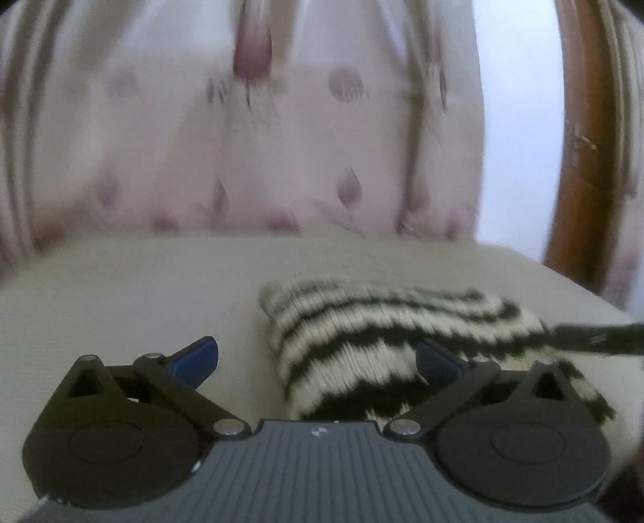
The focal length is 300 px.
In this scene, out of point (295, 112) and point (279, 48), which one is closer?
point (279, 48)

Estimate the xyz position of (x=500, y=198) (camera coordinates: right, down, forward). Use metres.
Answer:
(0.539, -0.210, 0.764)

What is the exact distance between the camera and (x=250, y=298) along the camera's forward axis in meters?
0.377

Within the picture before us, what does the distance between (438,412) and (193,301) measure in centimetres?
34.1

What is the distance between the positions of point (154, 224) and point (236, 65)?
0.372m

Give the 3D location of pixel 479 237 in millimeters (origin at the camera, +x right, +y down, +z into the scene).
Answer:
(472, -94, 801)

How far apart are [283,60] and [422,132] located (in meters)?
0.334

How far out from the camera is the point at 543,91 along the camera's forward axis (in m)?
0.641

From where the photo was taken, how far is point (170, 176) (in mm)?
554

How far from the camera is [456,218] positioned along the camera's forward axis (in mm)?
742

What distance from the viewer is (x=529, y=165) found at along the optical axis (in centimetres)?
73.9

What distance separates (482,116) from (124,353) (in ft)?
2.863

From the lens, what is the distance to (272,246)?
559 millimetres

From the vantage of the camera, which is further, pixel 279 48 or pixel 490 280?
pixel 490 280

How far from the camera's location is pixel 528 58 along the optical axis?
1.936ft

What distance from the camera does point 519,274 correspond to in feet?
1.890

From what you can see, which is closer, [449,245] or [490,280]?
[490,280]
